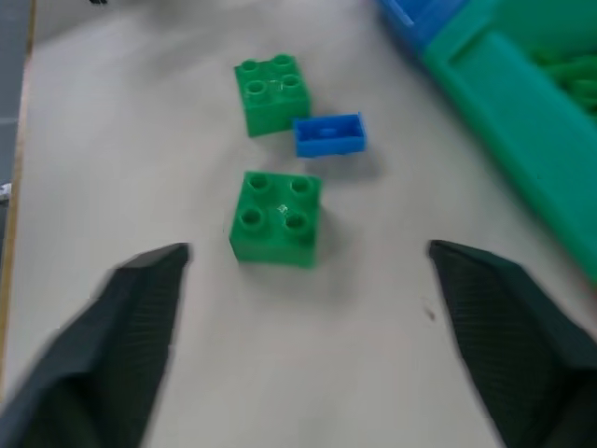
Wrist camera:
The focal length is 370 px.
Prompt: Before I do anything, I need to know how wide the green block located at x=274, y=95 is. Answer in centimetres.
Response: Around 3.0 centimetres across.

